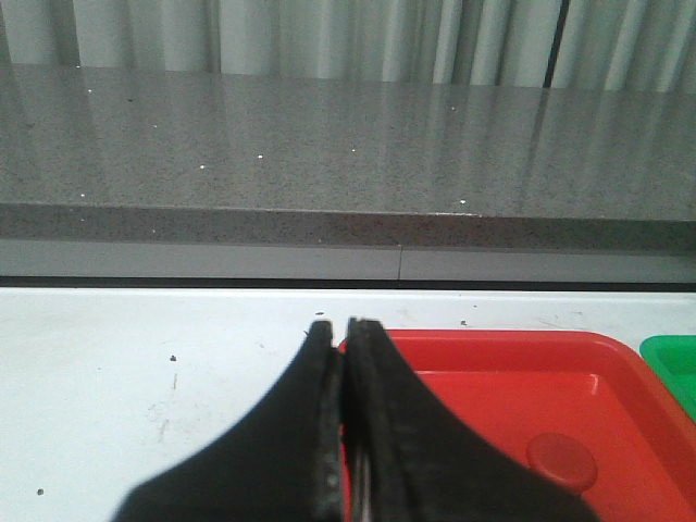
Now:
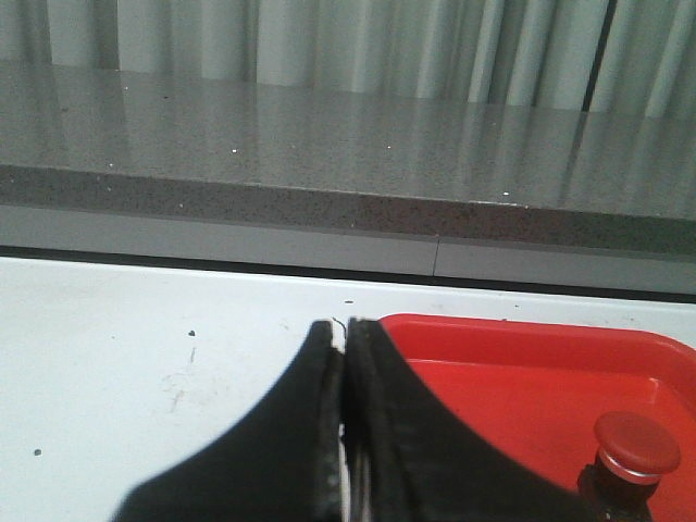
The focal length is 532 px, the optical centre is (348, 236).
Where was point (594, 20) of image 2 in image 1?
out of view
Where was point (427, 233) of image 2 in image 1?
[390, 243]
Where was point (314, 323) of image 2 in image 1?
on the gripper
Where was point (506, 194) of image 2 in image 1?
[463, 202]
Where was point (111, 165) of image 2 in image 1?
[83, 196]
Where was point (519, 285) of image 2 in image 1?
[478, 284]
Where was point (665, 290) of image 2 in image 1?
[611, 281]
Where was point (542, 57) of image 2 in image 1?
[503, 35]
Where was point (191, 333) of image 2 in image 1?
[172, 358]
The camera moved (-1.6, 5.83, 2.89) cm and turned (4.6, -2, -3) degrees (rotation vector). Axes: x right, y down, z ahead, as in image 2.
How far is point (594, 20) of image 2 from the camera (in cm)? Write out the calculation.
In image 1: out of view, so can't triangulate
Depth ≈ 105.6 cm
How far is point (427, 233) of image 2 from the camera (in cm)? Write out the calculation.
In image 1: (390, 243)
Lens distortion: small
Corrected for the turn = (390, 243) rotated by (-4.6, 2, 3) degrees = (407, 289)
Parallax in y = 289 − 233 = 56 px
Pixels from centre = 289 − 236 = 53 px
Depth = (focal length × move down − pixels from centre × move ahead) ÷ parallax = (532 × 5.83 − 53 × 2.89) ÷ 56 = (3101.56 − 153.17) ÷ 56 = 2948.39 ÷ 56 = 52.6 cm
